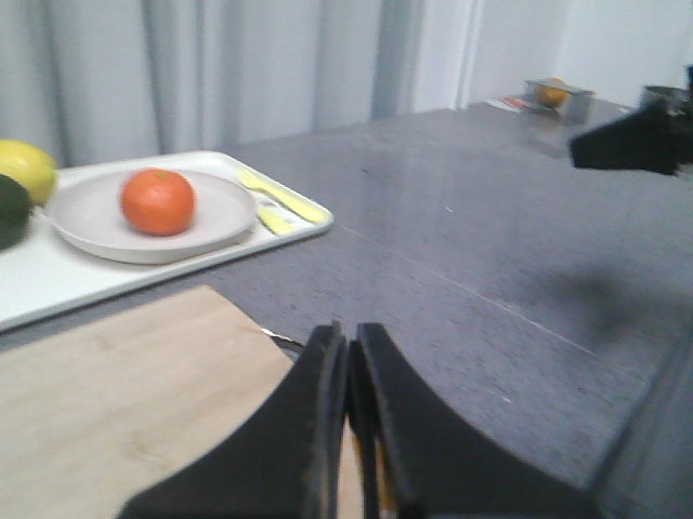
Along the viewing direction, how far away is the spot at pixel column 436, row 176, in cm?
81.0cm
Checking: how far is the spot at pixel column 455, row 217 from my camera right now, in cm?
67.5cm
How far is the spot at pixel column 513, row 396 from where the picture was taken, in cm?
38.7cm
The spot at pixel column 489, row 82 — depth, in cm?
134.1cm
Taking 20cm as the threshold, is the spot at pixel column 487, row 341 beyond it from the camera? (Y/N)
Y
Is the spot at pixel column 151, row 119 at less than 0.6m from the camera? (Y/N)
N
